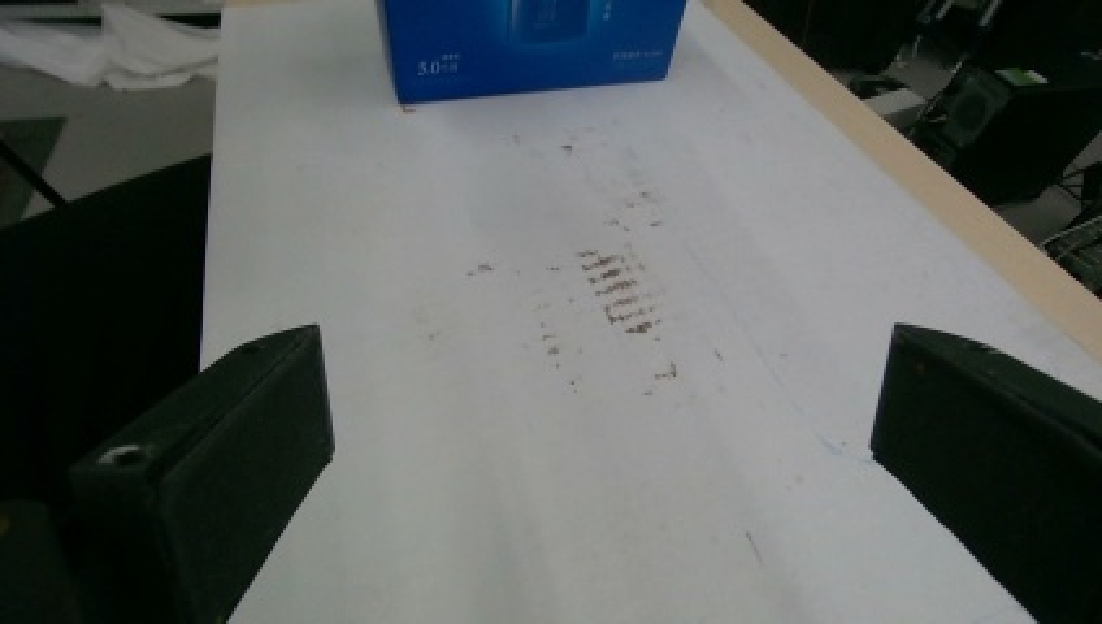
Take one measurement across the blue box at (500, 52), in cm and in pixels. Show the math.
True size ≈ 24.3 cm
Opposite edges: (388, 52), (671, 52)
Apparent size = 671 - 388 = 283 px
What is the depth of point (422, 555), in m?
0.246
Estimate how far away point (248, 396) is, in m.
0.070
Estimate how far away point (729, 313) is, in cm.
34.6
